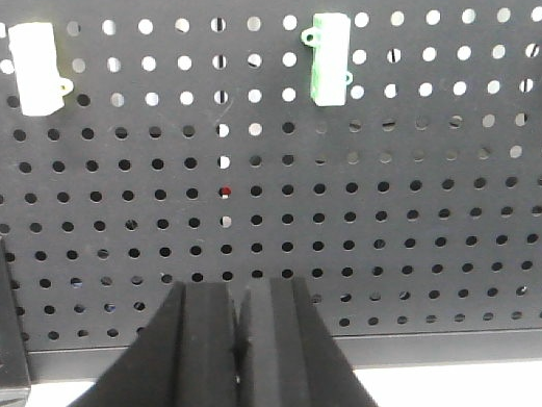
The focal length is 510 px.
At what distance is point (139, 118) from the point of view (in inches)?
9.38

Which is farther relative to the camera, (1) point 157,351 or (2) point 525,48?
(2) point 525,48

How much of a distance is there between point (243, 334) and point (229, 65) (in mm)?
166

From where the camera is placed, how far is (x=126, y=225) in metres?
0.259

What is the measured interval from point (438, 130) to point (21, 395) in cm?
26.0

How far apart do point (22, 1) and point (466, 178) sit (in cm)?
22.6

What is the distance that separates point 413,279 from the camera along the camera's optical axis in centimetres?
28.5

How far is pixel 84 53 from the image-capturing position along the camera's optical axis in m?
0.225

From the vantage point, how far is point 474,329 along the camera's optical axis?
11.82 inches

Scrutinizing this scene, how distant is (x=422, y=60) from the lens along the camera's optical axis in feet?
0.804

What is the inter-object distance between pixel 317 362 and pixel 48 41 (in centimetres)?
19.3

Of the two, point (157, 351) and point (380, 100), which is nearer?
point (157, 351)

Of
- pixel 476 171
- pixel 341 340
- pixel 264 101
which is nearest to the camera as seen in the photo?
pixel 264 101

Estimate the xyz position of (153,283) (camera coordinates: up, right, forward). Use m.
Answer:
(-0.043, -0.062, 0.272)

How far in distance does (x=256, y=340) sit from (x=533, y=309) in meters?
0.259

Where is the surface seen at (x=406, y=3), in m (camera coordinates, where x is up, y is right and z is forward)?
(0.091, 0.061, 0.236)

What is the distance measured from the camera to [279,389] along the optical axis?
7.6 cm

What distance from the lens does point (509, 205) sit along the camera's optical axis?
275 mm

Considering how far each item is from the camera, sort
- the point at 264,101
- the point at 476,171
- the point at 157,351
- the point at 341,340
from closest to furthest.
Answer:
the point at 157,351
the point at 264,101
the point at 476,171
the point at 341,340

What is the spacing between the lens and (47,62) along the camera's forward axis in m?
0.216

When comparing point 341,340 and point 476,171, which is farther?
point 341,340

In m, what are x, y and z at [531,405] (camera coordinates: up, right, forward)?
(-0.111, 0.142, 0.298)

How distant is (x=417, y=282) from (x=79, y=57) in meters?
0.206
